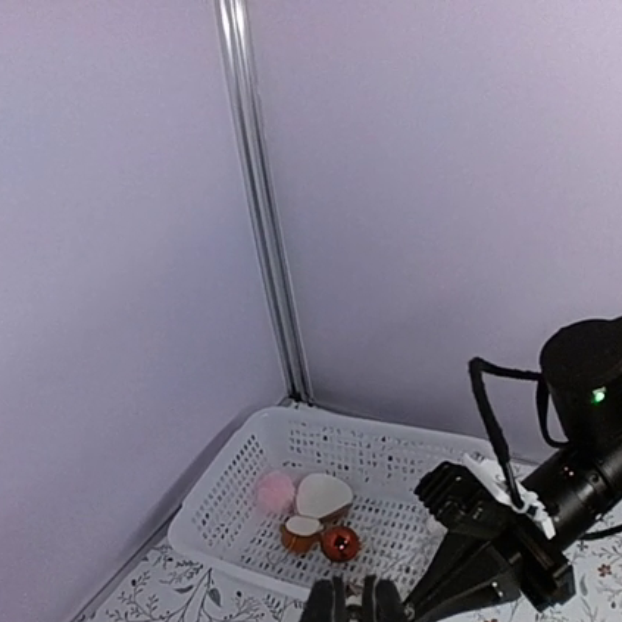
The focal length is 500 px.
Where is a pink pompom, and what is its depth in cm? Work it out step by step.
Position in the image: (275, 488)
Opposite edges: (275, 472), (275, 512)
Apparent size = 512 - 472 = 40 px
Actual size ~ 5.4 cm
Distance from the camera = focal length * actual size / apparent size = 500 * 5.4 / 40 = 67.5 cm
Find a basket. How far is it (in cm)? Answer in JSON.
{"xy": [219, 530], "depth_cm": 59.6}
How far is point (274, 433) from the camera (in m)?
0.704
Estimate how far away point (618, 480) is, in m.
0.284
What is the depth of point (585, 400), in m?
0.260
